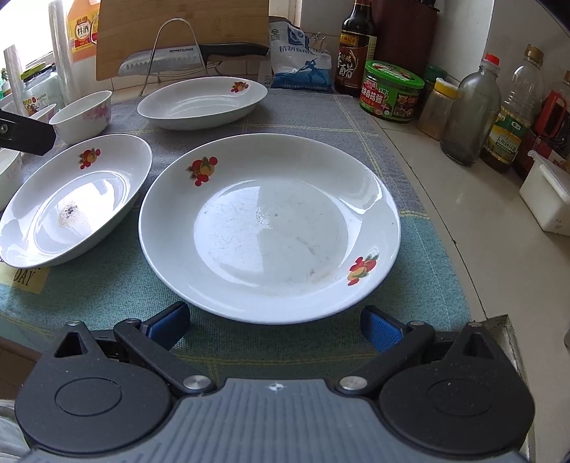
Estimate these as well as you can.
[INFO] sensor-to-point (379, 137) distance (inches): 13
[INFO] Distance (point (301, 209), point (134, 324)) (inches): 6
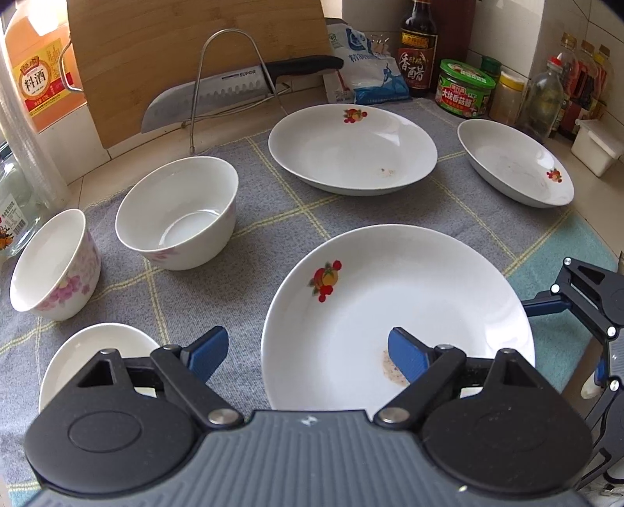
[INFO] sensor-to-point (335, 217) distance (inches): 10
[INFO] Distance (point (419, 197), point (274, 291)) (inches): 7
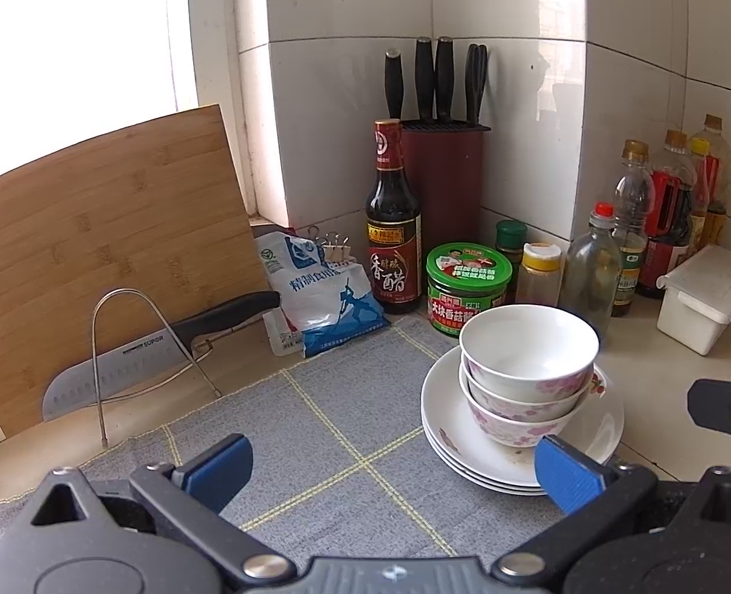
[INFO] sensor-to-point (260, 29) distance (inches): 18
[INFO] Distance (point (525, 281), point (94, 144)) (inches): 20
